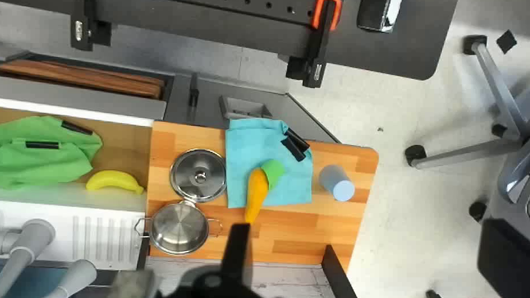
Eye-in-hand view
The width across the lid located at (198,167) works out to 9.0 centimeters.
